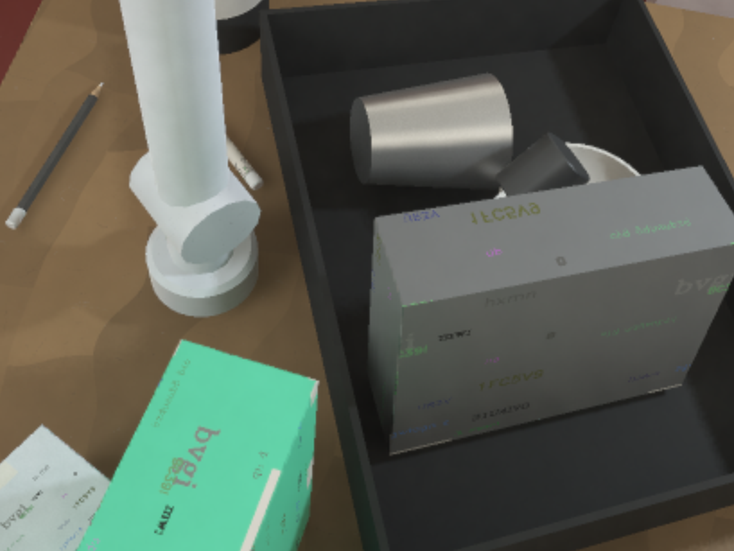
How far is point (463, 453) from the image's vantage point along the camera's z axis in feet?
2.02

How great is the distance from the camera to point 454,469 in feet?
2.00

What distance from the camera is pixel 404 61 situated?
2.508 ft

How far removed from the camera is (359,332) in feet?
2.14

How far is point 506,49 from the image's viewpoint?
77.7 centimetres

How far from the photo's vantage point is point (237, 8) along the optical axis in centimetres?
72.4

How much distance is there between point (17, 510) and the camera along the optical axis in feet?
1.70
